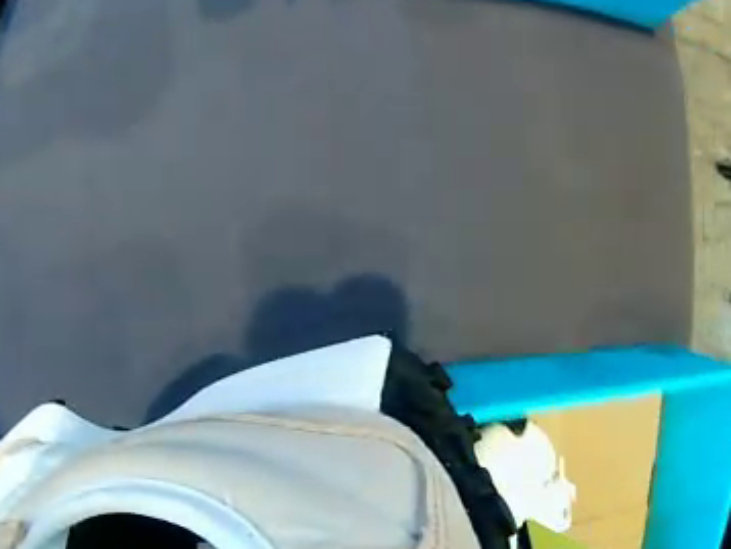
How far does the shoebox wall at [621, 384] lie from the point of view of this shot? Report lengths in m. Roughly is fine. approximately 0.27 m
How far does the surface at [178, 221] lie from the point of view of this shot? Report lengths in m. Roughly is fine. approximately 0.40 m
How far does the surface at [625, 276] lie from the point of view of this shot? Report lengths in m. Roughly is fine. approximately 0.40 m
How far does the surface at [542, 62] lie from the point of view of this shot? Report lengths in m. Roughly is fine. approximately 0.39 m
